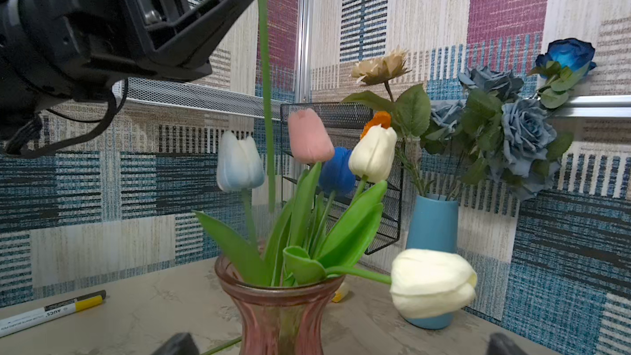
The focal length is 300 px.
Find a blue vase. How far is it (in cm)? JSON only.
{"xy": [434, 223], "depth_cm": 50.7}
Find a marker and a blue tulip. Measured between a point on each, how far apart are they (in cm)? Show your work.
Marker: pixel (0, 328), depth ≈ 43.8 cm
Blue tulip: pixel (336, 179), depth ≈ 27.8 cm
Gap across the image ≈ 53.7 cm
Depth gap = 43.8 − 27.8 = 16.0 cm
Total distance = √(gap across the image² + depth gap²) = √(53.7² + 16.0²) = 56.0 cm
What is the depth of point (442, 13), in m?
0.635
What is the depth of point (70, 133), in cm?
59.4
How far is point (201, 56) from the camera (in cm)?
18.9
